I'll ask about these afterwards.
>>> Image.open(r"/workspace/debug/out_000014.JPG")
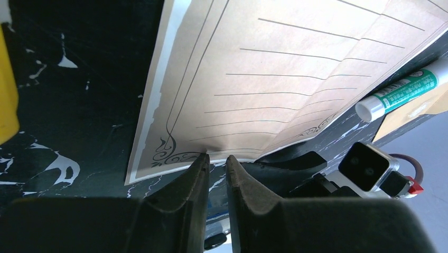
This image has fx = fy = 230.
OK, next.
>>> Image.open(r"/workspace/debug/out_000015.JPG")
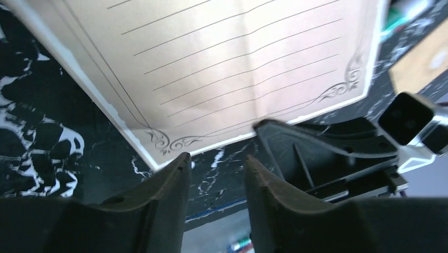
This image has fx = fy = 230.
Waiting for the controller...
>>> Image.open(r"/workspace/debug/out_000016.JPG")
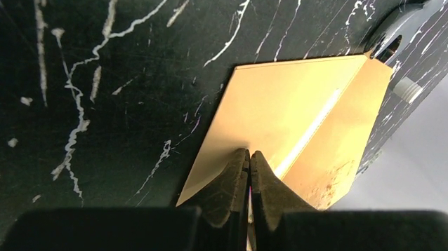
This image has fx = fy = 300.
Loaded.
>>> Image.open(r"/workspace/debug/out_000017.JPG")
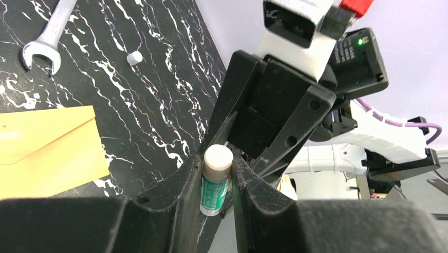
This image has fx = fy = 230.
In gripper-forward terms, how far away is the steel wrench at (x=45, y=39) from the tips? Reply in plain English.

Measured along the approach axis, the fingertips are short of the steel wrench at (x=45, y=39) by 204 mm.

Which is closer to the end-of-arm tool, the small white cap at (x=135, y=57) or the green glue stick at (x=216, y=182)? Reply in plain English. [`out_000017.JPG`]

Of the small white cap at (x=135, y=57) and the green glue stick at (x=216, y=182), the fingers are closer to the green glue stick.

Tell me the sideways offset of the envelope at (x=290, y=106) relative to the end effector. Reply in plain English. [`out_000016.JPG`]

With respect to the gripper tips, the lateral displacement of the envelope at (x=290, y=106) is 21 mm right.

